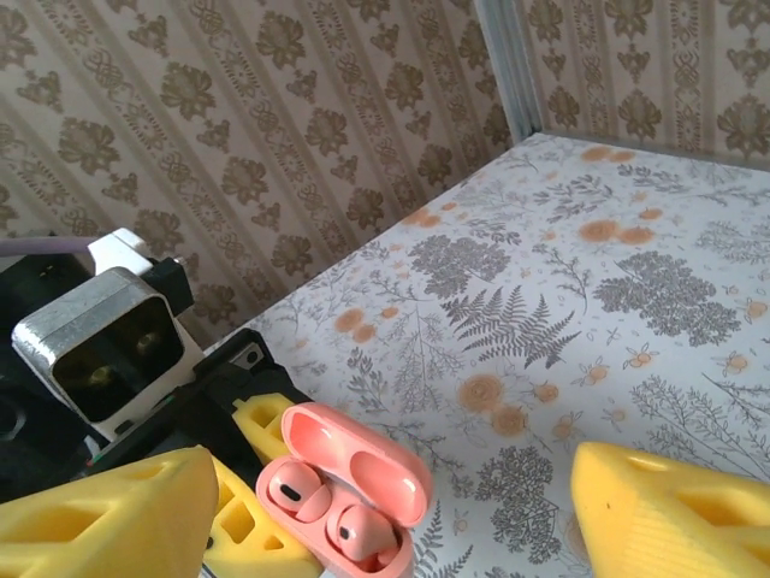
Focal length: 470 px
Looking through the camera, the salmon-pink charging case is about 148 millimeters away.
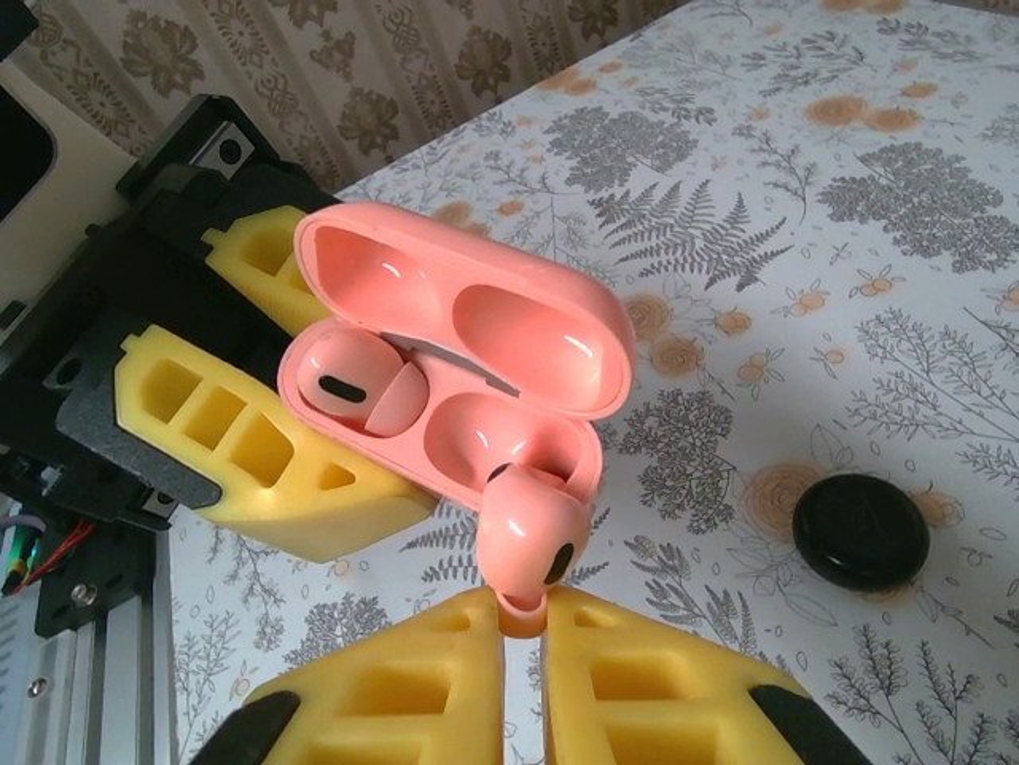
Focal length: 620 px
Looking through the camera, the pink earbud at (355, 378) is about 104 millimeters away.
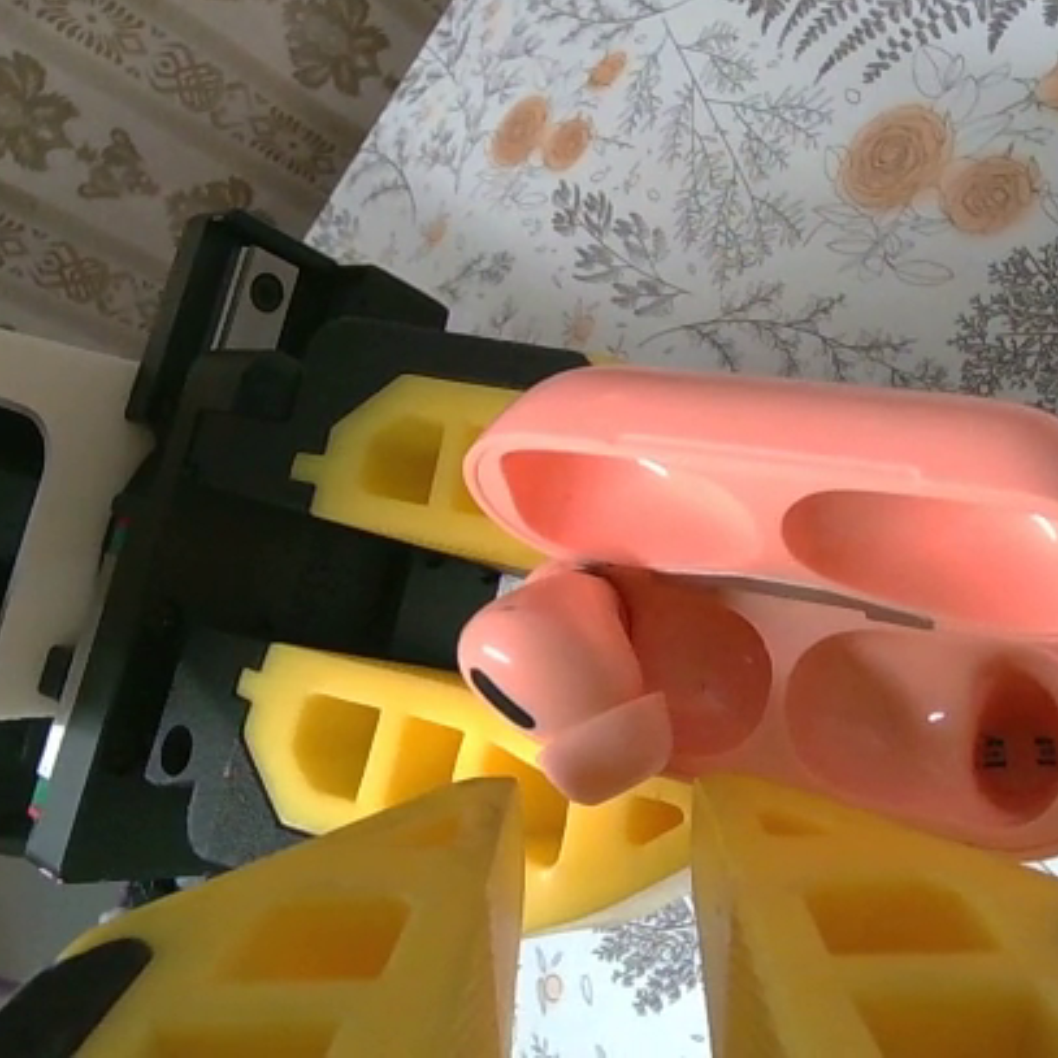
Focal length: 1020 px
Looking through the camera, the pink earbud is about 93 millimeters away.
